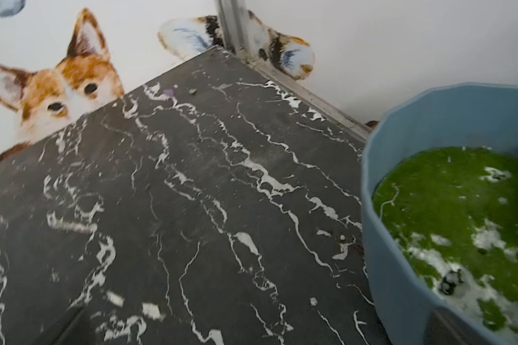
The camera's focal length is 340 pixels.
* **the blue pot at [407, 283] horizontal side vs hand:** Right
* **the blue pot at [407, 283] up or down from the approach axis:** Down
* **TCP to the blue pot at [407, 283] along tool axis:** 3.1 cm
